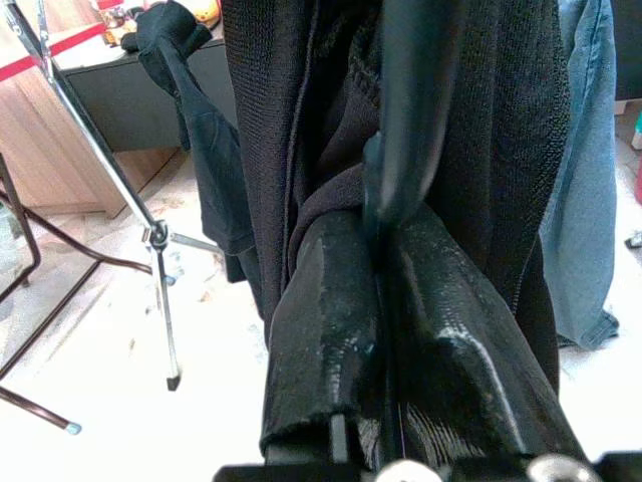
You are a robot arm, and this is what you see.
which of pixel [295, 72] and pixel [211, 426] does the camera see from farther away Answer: pixel [211, 426]
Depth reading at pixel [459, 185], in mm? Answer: roughly 89 millimeters
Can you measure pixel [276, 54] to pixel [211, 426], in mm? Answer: roughly 893 millimeters
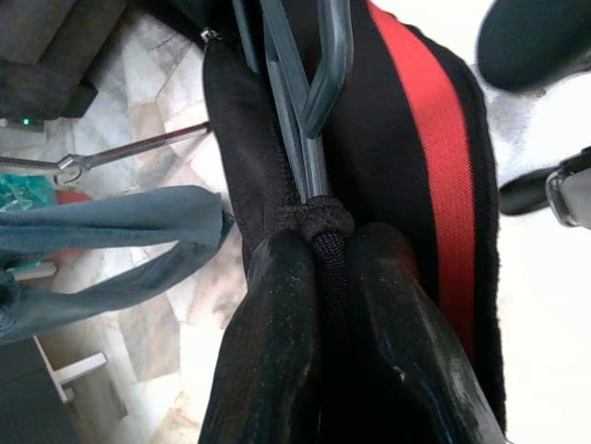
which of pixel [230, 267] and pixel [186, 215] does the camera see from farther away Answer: pixel [230, 267]
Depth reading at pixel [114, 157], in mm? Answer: roughly 791 millimeters
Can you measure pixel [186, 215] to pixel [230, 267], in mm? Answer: roughly 275 millimeters
